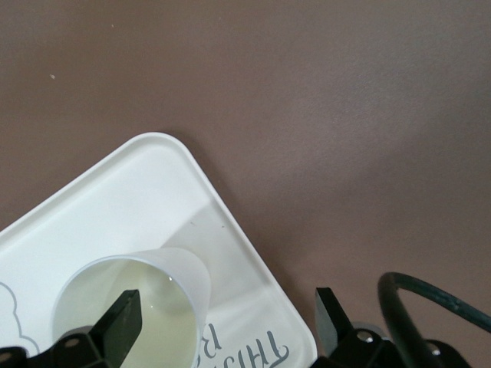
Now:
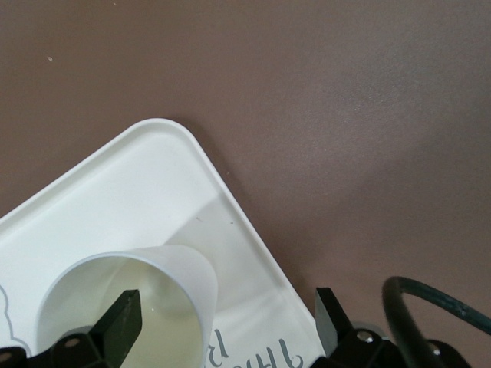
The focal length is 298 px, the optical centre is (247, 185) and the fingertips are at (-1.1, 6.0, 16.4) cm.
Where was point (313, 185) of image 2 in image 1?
[297, 190]
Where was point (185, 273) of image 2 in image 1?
[181, 273]
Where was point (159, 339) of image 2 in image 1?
[159, 334]
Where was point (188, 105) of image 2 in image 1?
[182, 119]
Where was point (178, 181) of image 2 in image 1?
[173, 189]
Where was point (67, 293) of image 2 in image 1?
[78, 292]
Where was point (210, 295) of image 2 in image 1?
[204, 293]
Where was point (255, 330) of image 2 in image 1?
[245, 324]
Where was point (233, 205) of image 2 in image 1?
[224, 211]
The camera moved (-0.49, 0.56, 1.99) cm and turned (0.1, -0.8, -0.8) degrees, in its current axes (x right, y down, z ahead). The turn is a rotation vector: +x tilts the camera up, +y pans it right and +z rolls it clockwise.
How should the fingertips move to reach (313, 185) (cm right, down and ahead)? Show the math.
Match in image 1: (297, 190)
Lens distortion: small
Without the rotation = (297, 190) rotated by (-0.1, 0.8, 0.8) degrees = (301, 191)
Disparity in x = 301 − 313 = -12 px
Pixels from centre = 301 − 247 = 54 px
Depth = (focal length × move right − pixels from centre × move ahead) / disparity = (298 × (-0.49) − 54 × 1.99) / (-12) = (-146.02 − 107.46) / (-12) = -253.48 / (-12) = 21.1 cm
Right of the camera = (x − centre x) × depth / focal length = (313 − 247) × 21.1 / 298 = 4.7 cm
Down from the camera = (y − centre y) × depth / focal length = (185 − 185) × 21.1 / 298 = 0.0 cm
From the fingertips = (right, down, depth) − fingertips = (4.7, 0.0, 21.1) − (-1.1, 6.0, 16.4) = (5.8, -6.0, 4.7) cm
Between the fingers? no
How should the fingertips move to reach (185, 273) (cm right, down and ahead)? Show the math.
Match in image 1: (181, 273)
Lens distortion: small
Without the rotation = (181, 273) rotated by (-0.1, 0.8, 0.8) degrees = (184, 272)
Disparity in x = 184 − 185 = -1 px, too small to triangulate
Estimated depth ≈ 15.9 cm
Right of the camera = (x − centre x) × depth / focal length = (185 − 247) × 15.9 / 298 = -3.3 cm
Down from the camera = (y − centre y) × depth / focal length = (273 − 185) × 15.9 / 298 = 4.7 cm
From the fingertips = (right, down, depth) − fingertips = (-3.3, 4.7, 15.9) − (-1.1, 6.0, 16.4) = (-2.2, -1.3, -0.5) cm
Between the fingers? maybe
